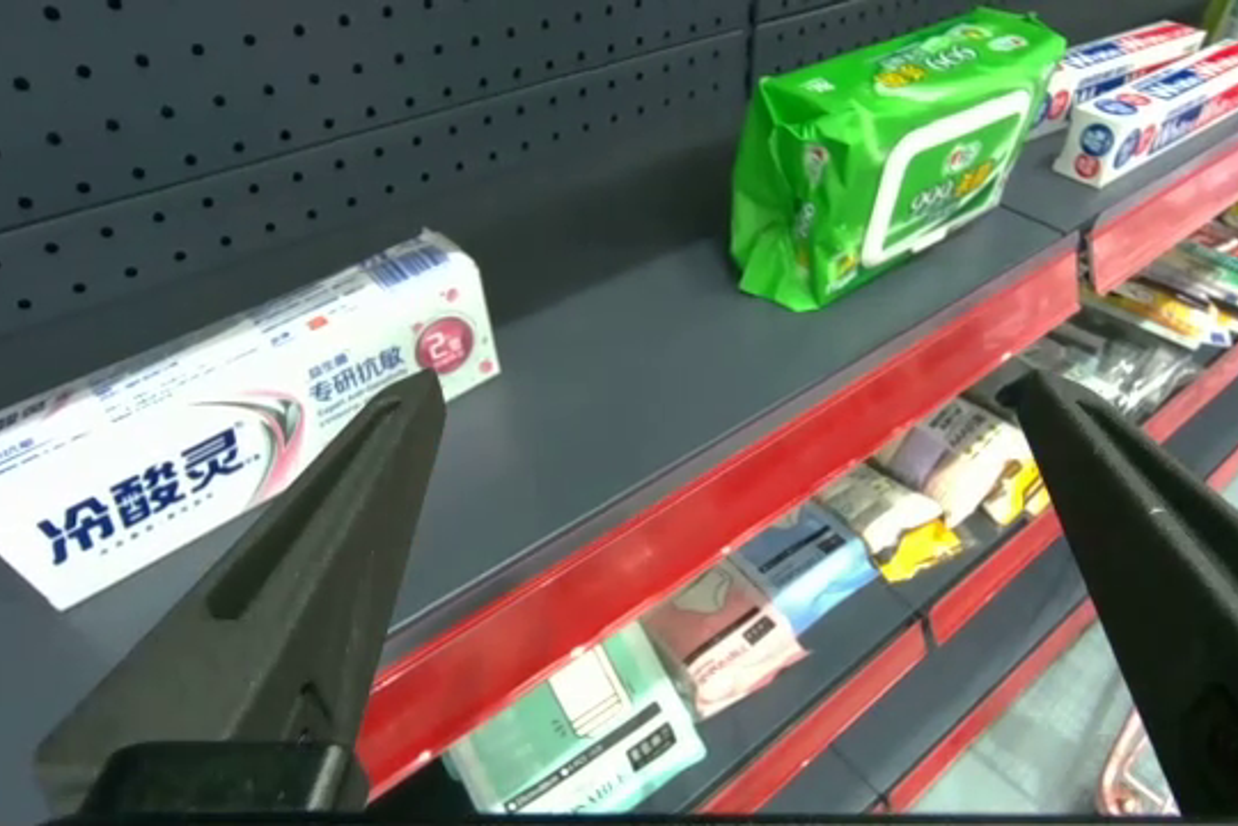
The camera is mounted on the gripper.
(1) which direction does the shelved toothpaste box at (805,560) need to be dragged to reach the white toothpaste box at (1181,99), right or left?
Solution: right
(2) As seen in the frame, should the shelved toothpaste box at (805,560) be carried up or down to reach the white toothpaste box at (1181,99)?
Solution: up
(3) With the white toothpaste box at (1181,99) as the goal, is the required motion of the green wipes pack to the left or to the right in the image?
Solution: right
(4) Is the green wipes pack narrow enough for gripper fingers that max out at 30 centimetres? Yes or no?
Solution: yes
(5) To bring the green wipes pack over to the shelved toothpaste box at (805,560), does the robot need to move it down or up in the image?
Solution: down
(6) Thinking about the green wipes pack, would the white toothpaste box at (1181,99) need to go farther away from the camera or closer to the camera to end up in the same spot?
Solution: closer
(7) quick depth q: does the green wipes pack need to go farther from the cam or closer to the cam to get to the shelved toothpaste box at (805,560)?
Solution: farther
